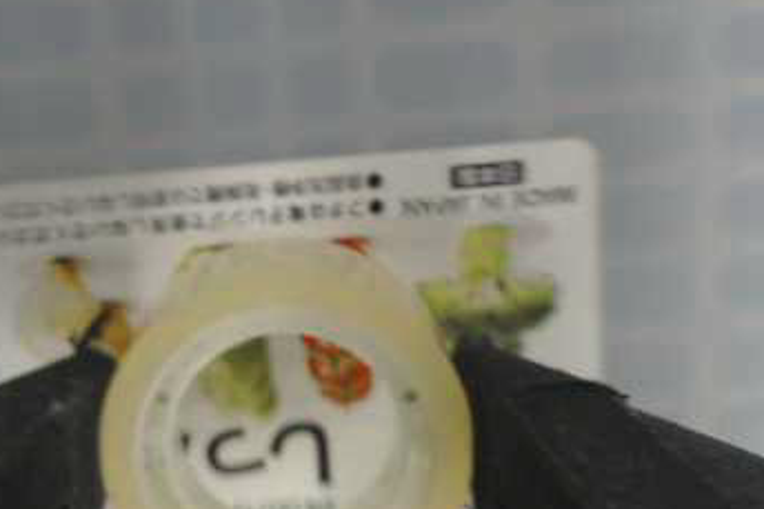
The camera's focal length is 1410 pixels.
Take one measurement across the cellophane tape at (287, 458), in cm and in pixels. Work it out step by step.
Real span ≈ 3.9 cm
Edge pixels: (101, 431), (469, 431)
Apparent span = 469 - 101 = 368 px
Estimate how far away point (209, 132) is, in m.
0.171
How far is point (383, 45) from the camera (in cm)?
16.8
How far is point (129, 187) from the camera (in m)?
0.173
